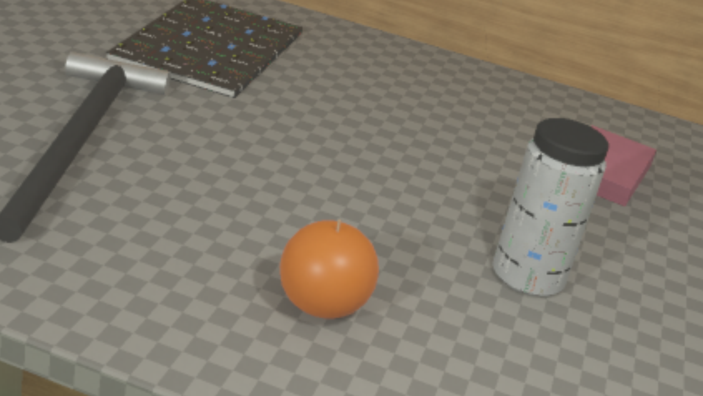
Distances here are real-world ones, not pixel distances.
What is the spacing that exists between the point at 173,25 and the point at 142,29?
0.04 meters

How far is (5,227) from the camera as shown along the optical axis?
2.719ft

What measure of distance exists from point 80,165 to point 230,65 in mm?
287

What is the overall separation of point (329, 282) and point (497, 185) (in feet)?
1.14

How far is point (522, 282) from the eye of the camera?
0.90 meters

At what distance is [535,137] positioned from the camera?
0.86 m

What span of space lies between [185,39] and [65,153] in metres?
0.35

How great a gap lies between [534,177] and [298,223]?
22.5cm

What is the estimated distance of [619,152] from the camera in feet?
3.78

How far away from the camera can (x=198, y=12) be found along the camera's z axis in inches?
51.76

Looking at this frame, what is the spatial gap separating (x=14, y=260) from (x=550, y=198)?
445mm

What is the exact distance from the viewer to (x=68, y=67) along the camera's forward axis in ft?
3.60

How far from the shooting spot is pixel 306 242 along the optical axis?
79.9cm

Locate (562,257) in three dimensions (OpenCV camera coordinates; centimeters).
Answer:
(18.4, 5.1, 88.9)

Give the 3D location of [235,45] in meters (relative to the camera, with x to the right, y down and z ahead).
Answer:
(-0.144, -0.189, 1.244)

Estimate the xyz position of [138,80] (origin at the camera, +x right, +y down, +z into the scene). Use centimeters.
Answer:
(-23.2, -12.8, 109.8)

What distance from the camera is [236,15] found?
132.9 cm

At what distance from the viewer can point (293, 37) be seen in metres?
1.30
